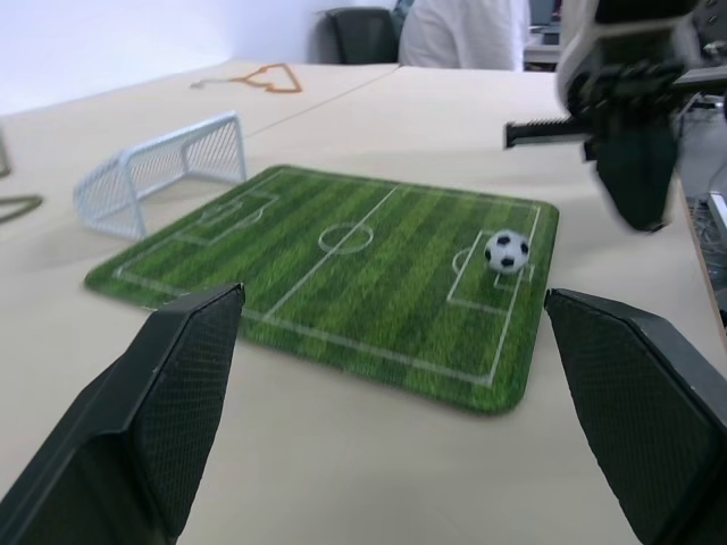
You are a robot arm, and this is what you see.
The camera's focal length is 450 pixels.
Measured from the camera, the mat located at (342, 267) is 24.6 cm away.
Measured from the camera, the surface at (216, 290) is 9.2 cm away.
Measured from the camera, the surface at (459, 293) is 22.0 cm away.
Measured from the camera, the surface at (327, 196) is 32.9 cm away.
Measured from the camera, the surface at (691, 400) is 6.0 cm away.
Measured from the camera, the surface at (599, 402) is 8.1 cm away.
